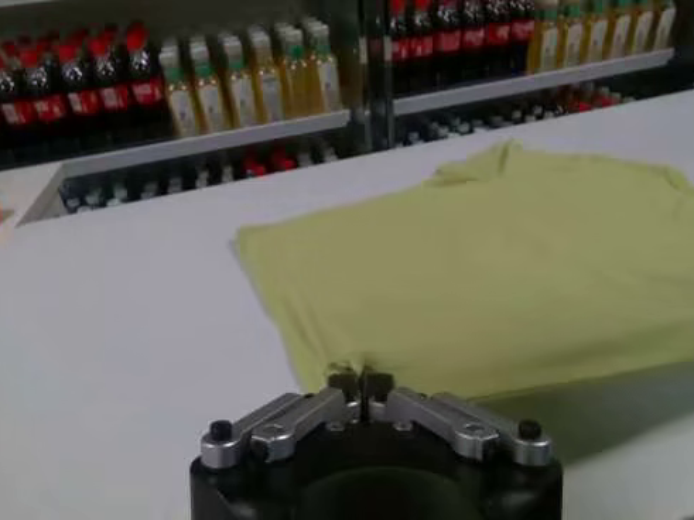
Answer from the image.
From where this photo was taken, how far away is point (362, 86)?
Depth: 108.4 cm.
For my depth test, please say which of point (399, 301) and point (560, 170) is the farther object.
Point (560, 170) is further.
How far do you reckon point (399, 301) is from point (362, 86)?
Approximately 79.5 cm.
In this picture, how far from the camera is point (109, 82)?
Approximately 101.8 cm.
I'm wondering how far point (109, 82) is from point (560, 170).
roughly 94.3 cm
Compare point (638, 372) with point (676, 294): which one is closer to the camera?
Going with point (638, 372).
dist point (638, 372) to point (221, 69)?
Just about 106.2 cm.
the depth at point (221, 69)?
110.1 cm.
